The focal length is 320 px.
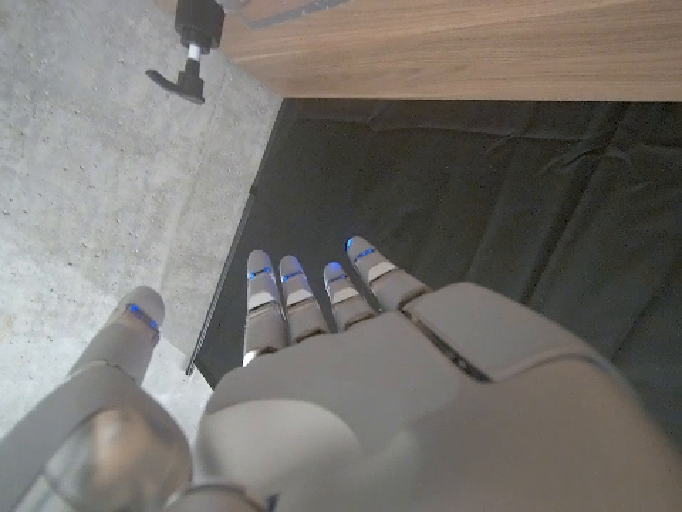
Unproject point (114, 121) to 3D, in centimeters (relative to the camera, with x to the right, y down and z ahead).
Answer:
(-55.3, -30.0, 71.5)

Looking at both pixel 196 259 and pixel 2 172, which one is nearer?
pixel 2 172

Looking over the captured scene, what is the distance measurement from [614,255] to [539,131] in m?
0.19

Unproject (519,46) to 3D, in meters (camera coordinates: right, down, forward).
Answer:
(0.218, -0.240, 0.436)

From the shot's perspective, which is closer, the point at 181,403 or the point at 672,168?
the point at 672,168

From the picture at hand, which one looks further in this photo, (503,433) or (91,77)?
(91,77)

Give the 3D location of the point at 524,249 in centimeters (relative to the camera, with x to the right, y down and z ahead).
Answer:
(26.8, -0.8, 51.3)

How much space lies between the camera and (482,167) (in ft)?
1.87

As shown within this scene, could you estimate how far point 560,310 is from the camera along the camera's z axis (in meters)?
0.48

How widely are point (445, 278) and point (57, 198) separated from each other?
0.87 meters

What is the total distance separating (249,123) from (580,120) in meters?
0.78

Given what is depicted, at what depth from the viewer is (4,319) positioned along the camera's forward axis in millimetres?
671

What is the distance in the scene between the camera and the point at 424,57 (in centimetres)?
52.6

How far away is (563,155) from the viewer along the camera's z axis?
50.3 centimetres

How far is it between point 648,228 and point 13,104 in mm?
1099

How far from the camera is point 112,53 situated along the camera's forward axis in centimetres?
68.3

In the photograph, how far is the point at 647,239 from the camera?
43.9 centimetres

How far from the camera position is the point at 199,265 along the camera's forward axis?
969 mm

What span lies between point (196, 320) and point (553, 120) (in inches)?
40.53

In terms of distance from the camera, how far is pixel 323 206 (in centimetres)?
78.7

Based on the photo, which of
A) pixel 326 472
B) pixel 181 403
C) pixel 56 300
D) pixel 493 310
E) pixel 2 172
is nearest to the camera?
pixel 326 472

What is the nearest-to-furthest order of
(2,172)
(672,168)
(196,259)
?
1. (672,168)
2. (2,172)
3. (196,259)

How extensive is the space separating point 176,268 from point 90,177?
12.59 inches
